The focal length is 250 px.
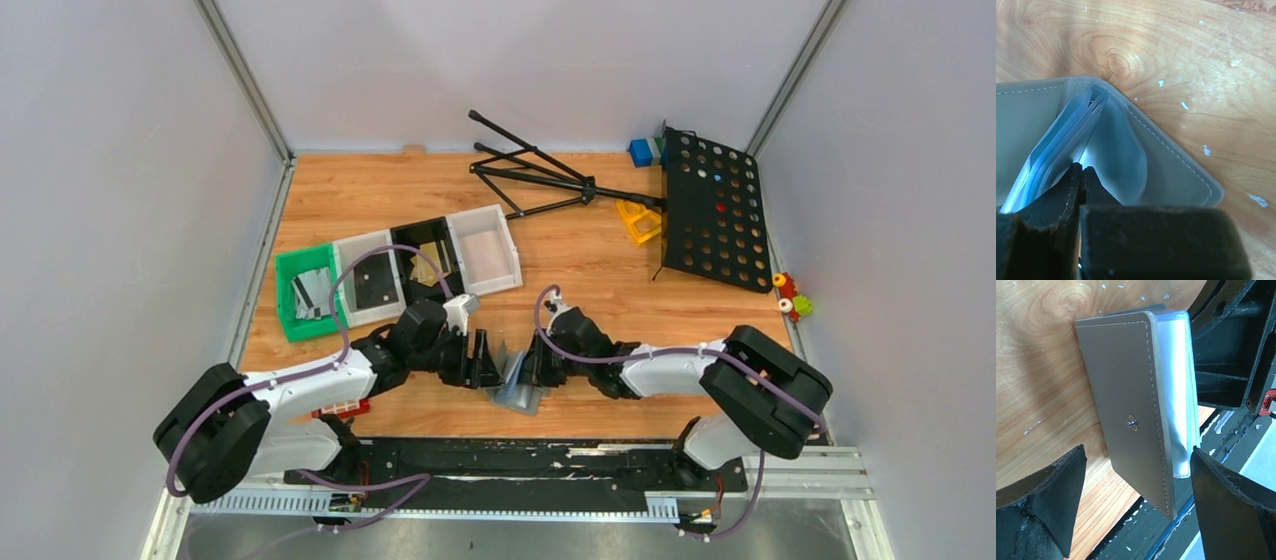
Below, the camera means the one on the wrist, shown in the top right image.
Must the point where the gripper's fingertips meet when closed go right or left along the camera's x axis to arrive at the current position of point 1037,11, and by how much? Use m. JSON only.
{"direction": "left", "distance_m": 0.029}

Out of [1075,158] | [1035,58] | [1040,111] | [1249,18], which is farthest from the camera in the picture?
[1035,58]

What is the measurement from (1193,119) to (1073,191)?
5.8 centimetres

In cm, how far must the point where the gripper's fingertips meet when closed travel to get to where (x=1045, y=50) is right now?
8.0

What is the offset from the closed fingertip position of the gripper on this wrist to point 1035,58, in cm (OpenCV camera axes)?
(-3.6, -7.3, 1.6)

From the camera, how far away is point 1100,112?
0.430 feet

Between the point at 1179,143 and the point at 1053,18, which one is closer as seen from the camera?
the point at 1179,143

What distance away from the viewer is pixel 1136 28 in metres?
0.11

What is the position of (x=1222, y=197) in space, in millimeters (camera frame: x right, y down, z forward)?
(36, 24, 113)

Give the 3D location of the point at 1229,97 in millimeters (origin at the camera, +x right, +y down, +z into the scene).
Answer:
(34, -16, 99)

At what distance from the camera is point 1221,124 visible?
0.10 m

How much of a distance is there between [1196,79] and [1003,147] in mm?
88

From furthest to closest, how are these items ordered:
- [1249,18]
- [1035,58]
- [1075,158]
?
1. [1035,58]
2. [1075,158]
3. [1249,18]

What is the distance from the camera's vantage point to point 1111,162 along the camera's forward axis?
0.14 metres

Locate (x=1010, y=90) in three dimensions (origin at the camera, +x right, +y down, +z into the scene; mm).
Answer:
(-51, -21, 95)

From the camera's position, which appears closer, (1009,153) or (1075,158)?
(1009,153)

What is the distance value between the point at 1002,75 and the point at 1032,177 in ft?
0.42

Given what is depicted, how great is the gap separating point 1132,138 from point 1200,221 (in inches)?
3.74

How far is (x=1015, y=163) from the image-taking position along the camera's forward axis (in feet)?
0.38

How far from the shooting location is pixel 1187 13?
3.86 inches

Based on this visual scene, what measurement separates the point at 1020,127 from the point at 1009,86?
0.02 m

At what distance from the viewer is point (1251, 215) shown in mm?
109

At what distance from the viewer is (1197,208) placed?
3.6cm

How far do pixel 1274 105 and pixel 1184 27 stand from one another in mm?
43

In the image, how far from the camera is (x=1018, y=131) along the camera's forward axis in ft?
0.35

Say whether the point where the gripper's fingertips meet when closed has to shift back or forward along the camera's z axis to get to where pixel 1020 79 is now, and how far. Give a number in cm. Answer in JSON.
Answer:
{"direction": "forward", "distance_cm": 3.6}

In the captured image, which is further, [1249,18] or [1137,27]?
[1137,27]
